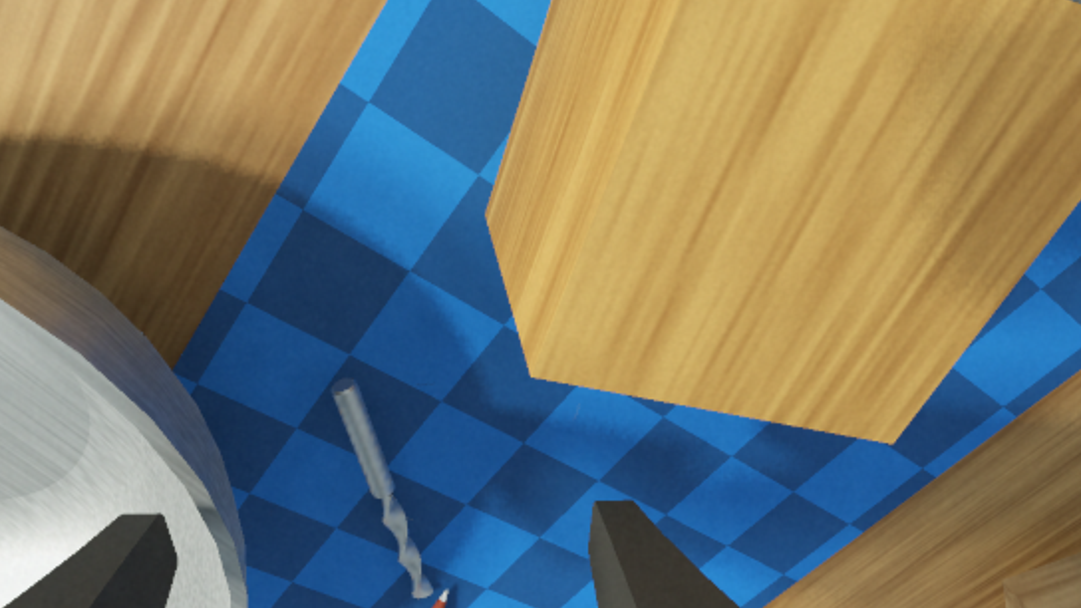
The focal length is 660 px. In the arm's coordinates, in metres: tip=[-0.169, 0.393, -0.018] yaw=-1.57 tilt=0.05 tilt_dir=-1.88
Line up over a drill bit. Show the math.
Drill bit: at (378, 477)
Going straight down, the gripper lands at: (388, 332)
Offset right in the picture ≈ -0.005 m
Offset up in the picture ≈ -0.041 m
Picture right, in the arm's axes = (cos(yaw), sin(yaw)) = (cos(-1.57), sin(-1.57)) = (0.001, -1.000)
Picture up, in the arm's axes = (-sin(yaw), cos(yaw)) = (1.000, 0.001)
Move = offset right * picture right + offset up * picture up = -0.005 * (0.001, -1.000) + (-0.041) * (1.000, 0.001) = (-0.041, 0.005) m
Target = tip + move = (-0.169, 0.393) + (-0.041, 0.005) = (-0.210, 0.398) m
Distance to move = sqrt((-0.041)^2 + 0.005^2) = 0.041 m
Already lined up (within 0.02 m)? 0.041 >= 0.02, so no
